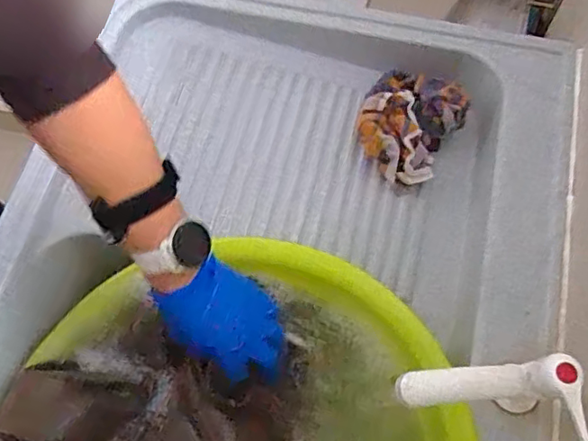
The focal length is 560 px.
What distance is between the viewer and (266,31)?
26.92 inches

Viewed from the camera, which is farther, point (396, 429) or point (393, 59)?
point (393, 59)

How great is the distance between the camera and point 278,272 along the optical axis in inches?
22.66

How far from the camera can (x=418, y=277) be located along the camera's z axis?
1.957 ft

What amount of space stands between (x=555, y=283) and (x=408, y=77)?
28.5cm

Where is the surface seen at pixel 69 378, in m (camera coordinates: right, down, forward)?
(-0.212, 0.150, 0.534)

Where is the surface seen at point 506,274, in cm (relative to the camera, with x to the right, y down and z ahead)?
(21.2, 5.3, 55.4)

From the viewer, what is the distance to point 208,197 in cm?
64.8

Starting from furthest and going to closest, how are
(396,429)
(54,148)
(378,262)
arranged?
(378,262) → (396,429) → (54,148)

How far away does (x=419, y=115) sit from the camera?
63.9 centimetres

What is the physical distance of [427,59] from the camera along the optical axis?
2.157ft

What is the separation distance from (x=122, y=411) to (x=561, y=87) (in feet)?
1.85

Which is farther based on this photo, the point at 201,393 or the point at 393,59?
the point at 393,59

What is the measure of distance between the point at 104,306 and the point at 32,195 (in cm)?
13.6

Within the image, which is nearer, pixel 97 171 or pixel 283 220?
pixel 97 171

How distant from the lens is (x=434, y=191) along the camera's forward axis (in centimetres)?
62.3

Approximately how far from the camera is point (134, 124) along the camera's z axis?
0.42m

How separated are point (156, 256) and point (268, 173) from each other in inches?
8.85

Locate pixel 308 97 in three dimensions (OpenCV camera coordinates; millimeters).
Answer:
(17, -146, 664)

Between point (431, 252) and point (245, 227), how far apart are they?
209 millimetres

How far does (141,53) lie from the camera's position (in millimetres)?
674

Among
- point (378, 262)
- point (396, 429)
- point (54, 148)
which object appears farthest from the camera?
point (378, 262)

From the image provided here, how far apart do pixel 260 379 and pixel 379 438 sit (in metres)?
0.13
